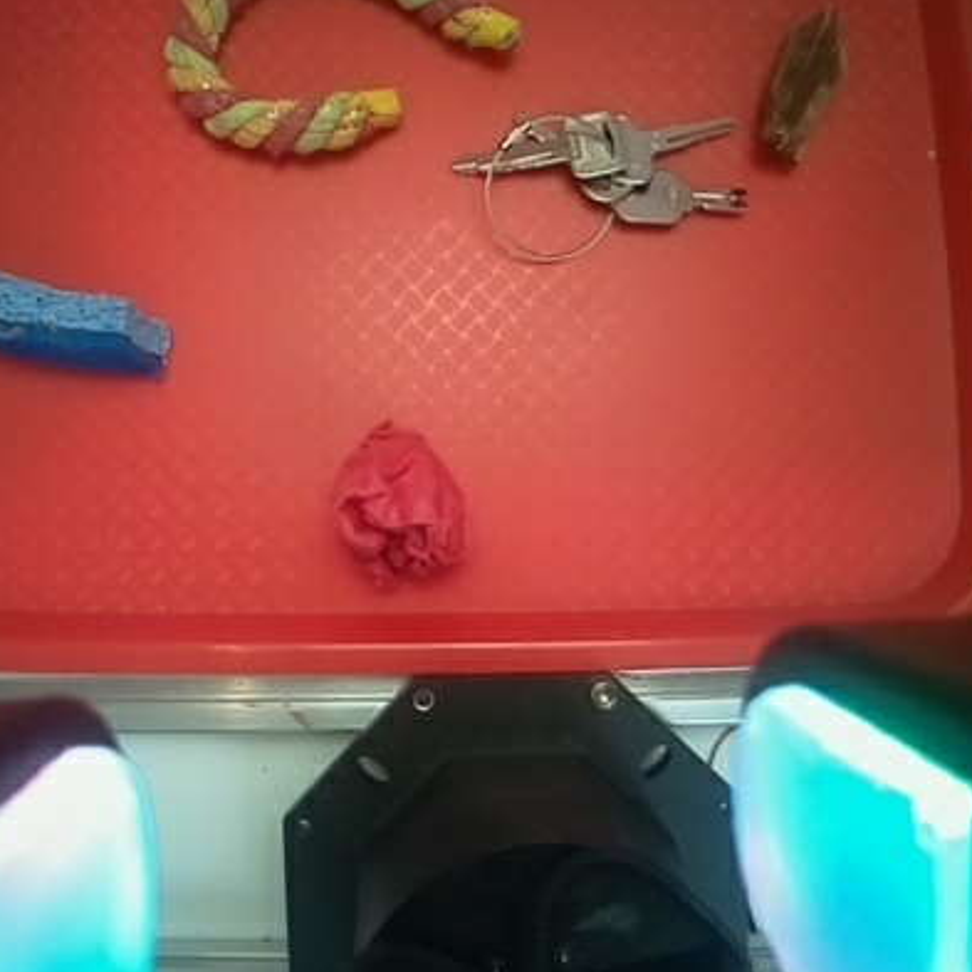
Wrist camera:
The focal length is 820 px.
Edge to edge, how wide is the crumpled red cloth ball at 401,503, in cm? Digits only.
3.8

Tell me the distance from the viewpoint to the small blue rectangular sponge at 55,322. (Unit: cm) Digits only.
25.4

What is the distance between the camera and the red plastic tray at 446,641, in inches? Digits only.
10.6

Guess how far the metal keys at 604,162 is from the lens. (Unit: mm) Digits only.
284

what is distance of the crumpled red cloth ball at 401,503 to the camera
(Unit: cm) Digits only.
24.0

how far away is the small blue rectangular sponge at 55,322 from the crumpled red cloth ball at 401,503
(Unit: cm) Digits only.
12.5

